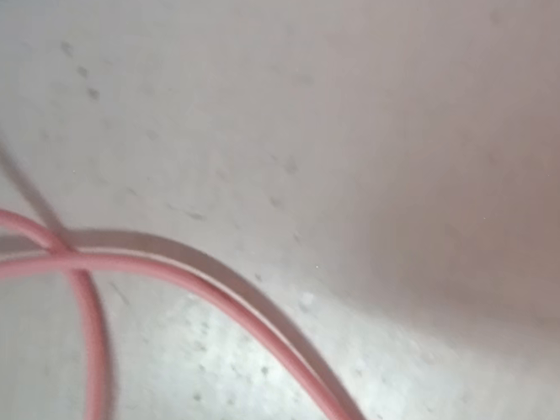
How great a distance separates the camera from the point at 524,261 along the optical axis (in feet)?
0.394

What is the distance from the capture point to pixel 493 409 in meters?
0.129

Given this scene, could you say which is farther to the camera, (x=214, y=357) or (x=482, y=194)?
(x=214, y=357)

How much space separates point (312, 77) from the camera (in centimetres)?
12.7

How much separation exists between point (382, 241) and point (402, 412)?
0.135 ft

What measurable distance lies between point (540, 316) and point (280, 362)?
0.064m

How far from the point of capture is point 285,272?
0.455 feet

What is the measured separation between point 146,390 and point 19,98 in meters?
0.077

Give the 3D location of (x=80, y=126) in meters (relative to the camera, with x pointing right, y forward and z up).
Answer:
(-0.047, 0.148, 0.019)

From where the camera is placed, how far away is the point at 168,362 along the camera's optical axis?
154mm

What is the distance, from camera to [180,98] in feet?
0.453

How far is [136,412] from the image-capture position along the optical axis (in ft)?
0.528

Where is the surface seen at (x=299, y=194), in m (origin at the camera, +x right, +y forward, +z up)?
(0.005, 0.134, 0.003)

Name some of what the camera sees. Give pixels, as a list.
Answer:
- thin pink cable (60,256)

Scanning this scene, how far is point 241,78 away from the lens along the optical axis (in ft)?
0.434

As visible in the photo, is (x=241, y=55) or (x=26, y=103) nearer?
(x=241, y=55)

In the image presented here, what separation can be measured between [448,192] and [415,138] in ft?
0.044
